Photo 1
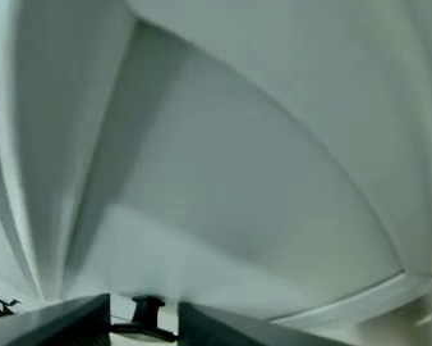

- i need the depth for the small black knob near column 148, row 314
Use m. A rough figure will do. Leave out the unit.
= 0.09
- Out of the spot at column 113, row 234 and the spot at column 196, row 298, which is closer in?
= spot at column 113, row 234
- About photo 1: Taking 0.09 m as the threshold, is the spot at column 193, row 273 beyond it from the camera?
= No.
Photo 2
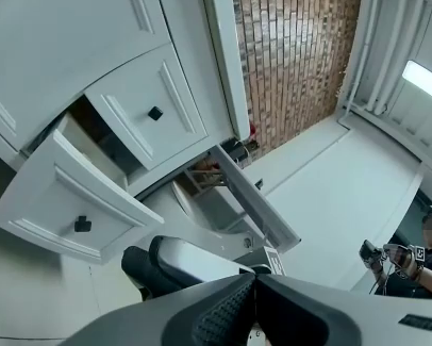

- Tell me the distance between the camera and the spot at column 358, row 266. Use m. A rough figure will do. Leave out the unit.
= 0.74
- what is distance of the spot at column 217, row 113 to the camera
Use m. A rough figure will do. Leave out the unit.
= 0.51
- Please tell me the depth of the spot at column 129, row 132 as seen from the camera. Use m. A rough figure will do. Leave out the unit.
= 0.42
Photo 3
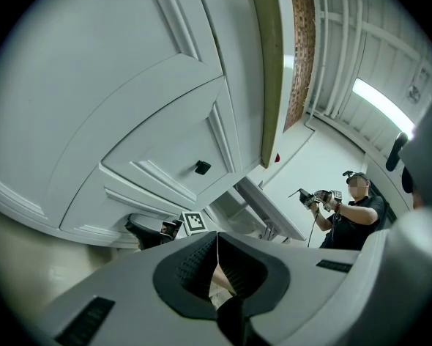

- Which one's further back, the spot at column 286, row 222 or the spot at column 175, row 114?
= spot at column 286, row 222
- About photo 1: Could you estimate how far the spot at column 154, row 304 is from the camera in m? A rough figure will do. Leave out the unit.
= 0.09
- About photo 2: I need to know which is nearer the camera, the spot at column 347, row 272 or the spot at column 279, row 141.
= spot at column 347, row 272
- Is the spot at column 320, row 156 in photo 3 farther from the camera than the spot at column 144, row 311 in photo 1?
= Yes.
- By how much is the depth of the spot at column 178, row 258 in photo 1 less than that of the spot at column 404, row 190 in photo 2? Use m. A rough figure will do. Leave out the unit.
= 0.83
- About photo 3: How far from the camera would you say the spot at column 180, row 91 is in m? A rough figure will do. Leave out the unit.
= 0.13
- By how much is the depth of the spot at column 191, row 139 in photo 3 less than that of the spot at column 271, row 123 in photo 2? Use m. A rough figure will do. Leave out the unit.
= 1.20
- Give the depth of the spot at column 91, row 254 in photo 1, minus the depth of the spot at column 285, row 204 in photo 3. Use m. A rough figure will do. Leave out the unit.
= -1.00
